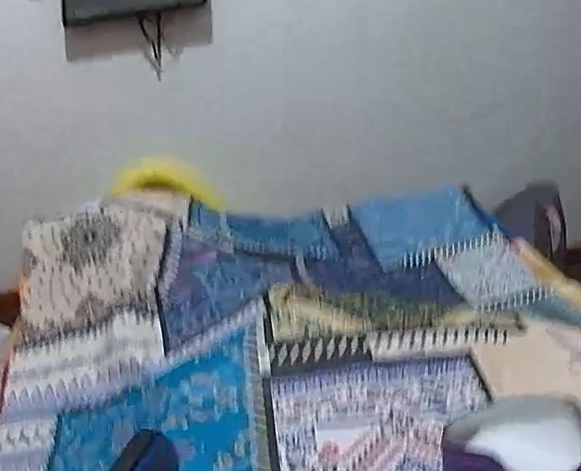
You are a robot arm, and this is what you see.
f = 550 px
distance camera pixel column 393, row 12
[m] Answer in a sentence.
The depth is 1.47 metres.
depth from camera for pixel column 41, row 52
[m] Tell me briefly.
1.35 metres from the camera.
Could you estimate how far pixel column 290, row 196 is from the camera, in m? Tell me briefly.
Roughly 1.61 metres.
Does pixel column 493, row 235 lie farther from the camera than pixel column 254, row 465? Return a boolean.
true
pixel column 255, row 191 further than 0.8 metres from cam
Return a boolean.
true
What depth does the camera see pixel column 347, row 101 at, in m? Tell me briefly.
Looks like 1.54 metres.
